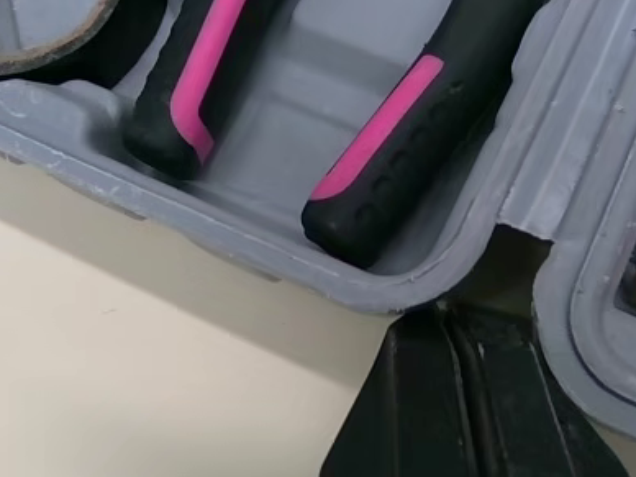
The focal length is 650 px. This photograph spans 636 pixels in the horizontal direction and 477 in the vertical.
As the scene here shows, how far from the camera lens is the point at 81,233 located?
0.385 feet

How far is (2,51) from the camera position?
121 millimetres

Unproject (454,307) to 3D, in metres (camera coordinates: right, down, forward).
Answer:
(0.020, 0.010, 0.092)

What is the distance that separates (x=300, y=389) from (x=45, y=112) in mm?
57

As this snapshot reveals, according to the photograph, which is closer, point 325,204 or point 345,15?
point 325,204

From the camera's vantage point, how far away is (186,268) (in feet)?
0.368

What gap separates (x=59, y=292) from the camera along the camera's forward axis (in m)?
0.115

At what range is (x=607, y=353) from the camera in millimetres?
72

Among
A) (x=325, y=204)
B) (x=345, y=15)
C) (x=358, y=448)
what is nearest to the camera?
(x=358, y=448)

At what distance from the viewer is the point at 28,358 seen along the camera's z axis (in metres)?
0.112

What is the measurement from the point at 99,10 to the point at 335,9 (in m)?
0.038

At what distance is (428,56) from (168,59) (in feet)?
0.128

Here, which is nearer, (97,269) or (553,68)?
(553,68)

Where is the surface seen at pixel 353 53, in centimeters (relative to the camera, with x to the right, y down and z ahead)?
(0.6, -3.1, 10.8)

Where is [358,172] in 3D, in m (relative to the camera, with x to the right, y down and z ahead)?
(0.006, -0.009, 0.088)

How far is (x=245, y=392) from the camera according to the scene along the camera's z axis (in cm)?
10.4

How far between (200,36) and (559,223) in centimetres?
5.9

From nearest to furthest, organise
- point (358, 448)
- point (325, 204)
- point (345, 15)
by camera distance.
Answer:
1. point (358, 448)
2. point (325, 204)
3. point (345, 15)

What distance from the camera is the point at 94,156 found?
3.81 inches

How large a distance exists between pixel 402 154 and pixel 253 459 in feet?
0.170

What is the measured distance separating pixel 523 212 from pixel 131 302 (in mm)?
66

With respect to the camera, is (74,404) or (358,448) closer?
(358,448)

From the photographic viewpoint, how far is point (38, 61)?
108 mm
